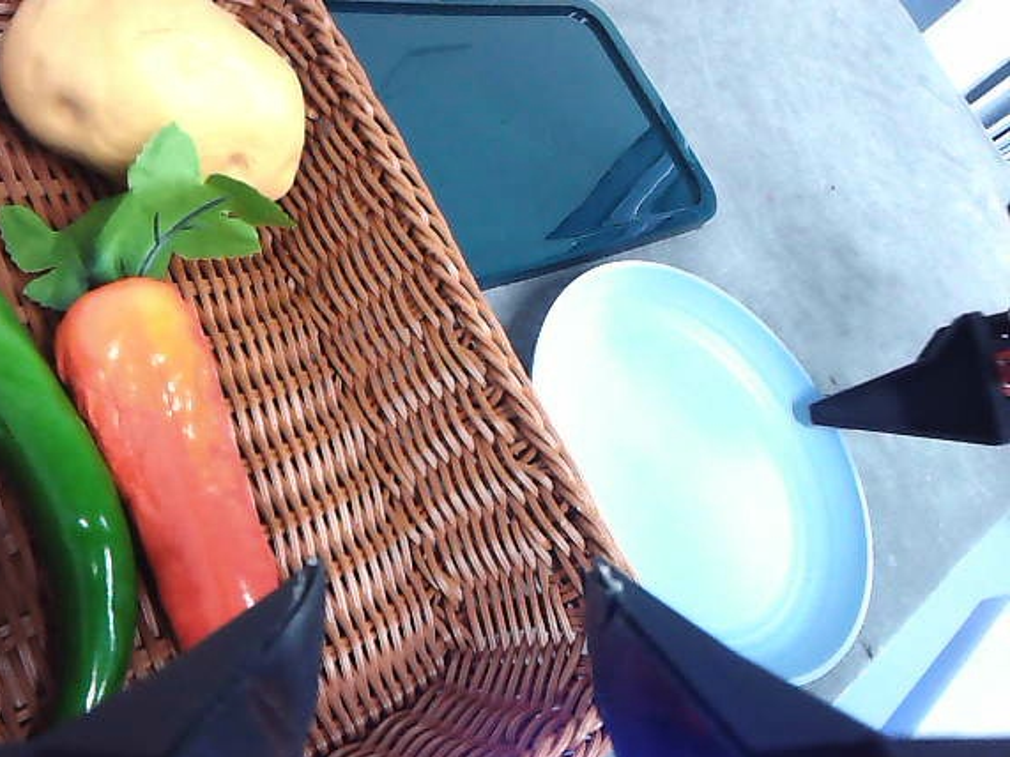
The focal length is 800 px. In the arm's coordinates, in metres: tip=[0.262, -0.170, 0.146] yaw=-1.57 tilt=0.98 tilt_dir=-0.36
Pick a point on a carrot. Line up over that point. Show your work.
Carrot: pixel (135, 361)
Spot straight below the gripper: (243, 724)
Offset right in the picture ≈ -0.053 m
Offset up in the picture ≈ 0.080 m
Picture right, in the arm's axes = (cos(yaw), sin(yaw)) = (cos(-1.57), sin(-1.57)) = (0.001, -1.000)
Picture up, in the arm's axes = (-sin(yaw), cos(yaw)) = (1.000, 0.001)
Move = offset right × picture right + offset up × picture up = -0.053 × (0.001, -1.000) + 0.080 × (1.000, 0.001) = (0.080, 0.053) m
New position = tip + move = (0.262, -0.170) + (0.080, 0.053) = (0.342, -0.117) m
Distance to move = √(0.080² + 0.053²) = 0.096 m
Lined up before the move (within 0.02 m)? 0.096 ≥ 0.02, so no
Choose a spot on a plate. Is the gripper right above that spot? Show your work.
Plate: pixel (674, 397)
Spot straight below the gripper: (243, 724)
Offset right in the picture ≈ 0.194 m
Offset up in the picture ≈ 0.171 m
Picture right, in the arm's axes = (cos(yaw), sin(yaw)) = (cos(-1.57), sin(-1.57)) = (0.001, -1.000)
Picture up, in the arm's axes = (-sin(yaw), cos(yaw)) = (1.000, 0.001)
Move = offset right × picture right + offset up × picture up = 0.194 × (0.001, -1.000) + 0.171 × (1.000, 0.001) = (0.171, -0.194) m
New position = tip + move = (0.262, -0.170) + (0.171, -0.194) = (0.433, -0.364) m
Distance to move = √(0.171² + (-0.194)²) = 0.259 m
Lined up (within 0.02 m)? 0.259 ≥ 0.02, so no
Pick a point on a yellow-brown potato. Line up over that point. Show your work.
Yellow-brown potato: pixel (96, 71)
Spot straight below the gripper: (243, 724)
Offset right in the picture ≈ -0.081 m
Offset up in the picture ≈ 0.156 m
Picture right, in the arm's axes = (cos(yaw), sin(yaw)) = (cos(-1.57), sin(-1.57)) = (0.001, -1.000)
Picture up, in the arm's axes = (-sin(yaw), cos(yaw)) = (1.000, 0.001)
Move = offset right × picture right + offset up × picture up = -0.081 × (0.001, -1.000) + 0.156 × (1.000, 0.001) = (0.156, 0.081) m
New position = tip + move = (0.262, -0.170) + (0.156, 0.081) = (0.418, -0.089) m
Distance to move = √(0.156² + 0.081²) = 0.176 m
Lined up before the move (within 0.02 m)? 0.176 ≥ 0.02, so no
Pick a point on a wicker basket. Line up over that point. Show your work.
Wicker basket: pixel (402, 451)
Spot straight below the gripper: (243, 724)
Offset right in the picture ≈ 0.039 m
Offset up in the picture ≈ 0.090 m
Picture right, in the arm's axes = (cos(yaw), sin(yaw)) = (cos(-1.57), sin(-1.57)) = (0.001, -1.000)
Picture up, in the arm's axes = (-sin(yaw), cos(yaw)) = (1.000, 0.001)
Move = offset right × picture right + offset up × picture up = 0.039 × (0.001, -1.000) + 0.090 × (1.000, 0.001) = (0.090, -0.039) m
New position = tip + move = (0.262, -0.170) + (0.090, -0.039) = (0.352, -0.209) m
Distance to move = √(0.090² + (-0.039)²) = 0.098 m
Lined up before the move (within 0.02 m)? 0.098 ≥ 0.02, so no
